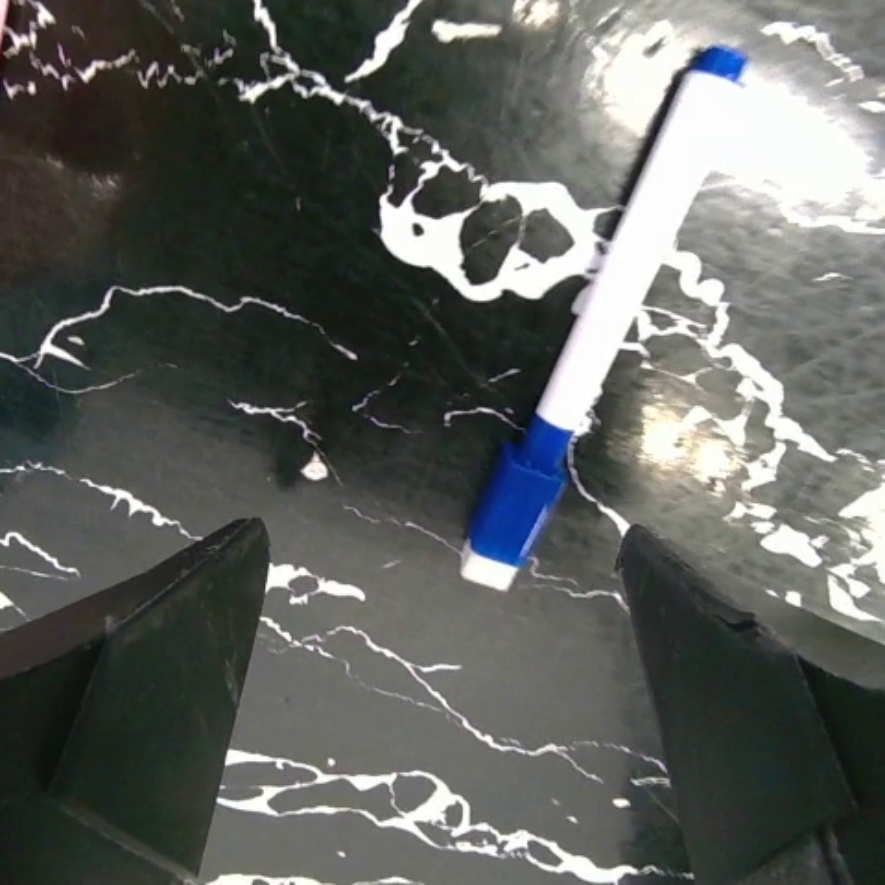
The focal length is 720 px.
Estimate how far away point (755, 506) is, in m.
0.163
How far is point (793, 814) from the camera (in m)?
0.077
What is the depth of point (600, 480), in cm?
16.1
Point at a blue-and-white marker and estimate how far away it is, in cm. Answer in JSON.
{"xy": [530, 478], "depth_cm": 14.8}
